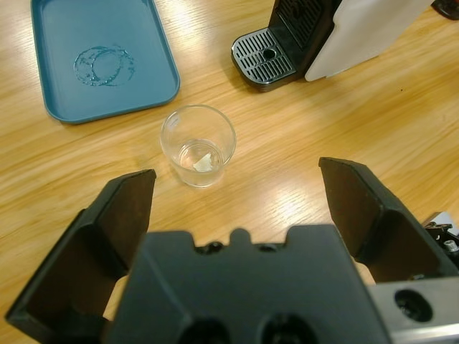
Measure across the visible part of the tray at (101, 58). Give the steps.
True size ≈ 17.2 cm
Edges: (38, 64), (167, 43)
Apparent size = √((167 - 38)² + (64 - 43)²) = 131 px
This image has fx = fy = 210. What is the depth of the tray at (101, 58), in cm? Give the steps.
Distance = focal length × true size / apparent size = 210 × 17.2 / 131 = 27.6 cm
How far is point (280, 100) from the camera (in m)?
0.322
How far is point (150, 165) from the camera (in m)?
0.273
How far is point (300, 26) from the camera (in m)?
0.260
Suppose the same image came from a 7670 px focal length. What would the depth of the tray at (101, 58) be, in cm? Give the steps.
Distance = focal length × true size / apparent size = 7670 × 17.2 / 131 = 1007.1 cm
